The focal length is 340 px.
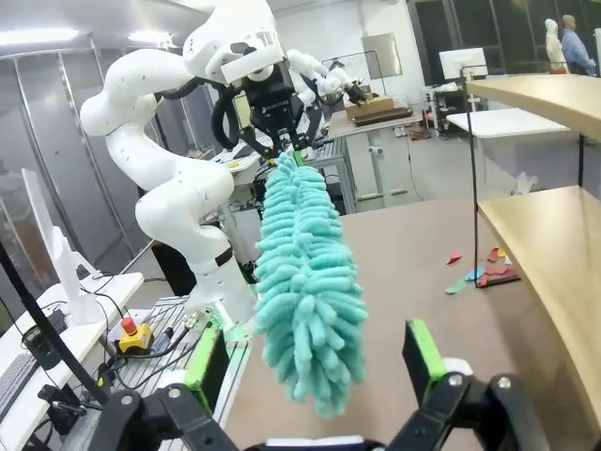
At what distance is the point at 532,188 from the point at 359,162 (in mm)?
1805

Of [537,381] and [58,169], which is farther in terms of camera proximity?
[58,169]

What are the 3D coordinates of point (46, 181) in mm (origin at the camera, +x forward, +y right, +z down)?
(2754, -2631, -543)

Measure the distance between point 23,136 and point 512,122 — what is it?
3.981 metres

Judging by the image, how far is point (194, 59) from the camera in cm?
49.0

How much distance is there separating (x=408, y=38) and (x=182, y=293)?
5.759 m

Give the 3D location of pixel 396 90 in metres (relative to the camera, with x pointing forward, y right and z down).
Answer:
(5.758, 1.784, -2.687)

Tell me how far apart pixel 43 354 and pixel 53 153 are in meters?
3.134

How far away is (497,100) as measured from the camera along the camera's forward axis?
292 millimetres

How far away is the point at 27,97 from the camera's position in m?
2.401

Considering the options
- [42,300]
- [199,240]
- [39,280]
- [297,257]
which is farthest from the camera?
[39,280]

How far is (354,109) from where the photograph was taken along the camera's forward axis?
7.287 feet

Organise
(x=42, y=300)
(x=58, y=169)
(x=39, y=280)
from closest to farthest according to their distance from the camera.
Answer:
1. (x=42, y=300)
2. (x=39, y=280)
3. (x=58, y=169)

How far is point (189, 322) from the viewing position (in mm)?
778

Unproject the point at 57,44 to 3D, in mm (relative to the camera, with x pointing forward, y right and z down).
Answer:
(2625, -2730, -2126)

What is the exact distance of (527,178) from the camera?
1647 mm

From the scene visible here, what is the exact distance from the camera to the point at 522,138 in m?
1.301

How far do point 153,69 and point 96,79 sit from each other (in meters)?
3.827

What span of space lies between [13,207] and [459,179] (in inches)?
169.53

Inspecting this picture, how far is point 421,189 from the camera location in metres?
3.146

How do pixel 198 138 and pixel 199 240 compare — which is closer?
pixel 199 240

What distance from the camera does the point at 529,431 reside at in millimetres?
65

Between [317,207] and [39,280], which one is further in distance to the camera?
[39,280]
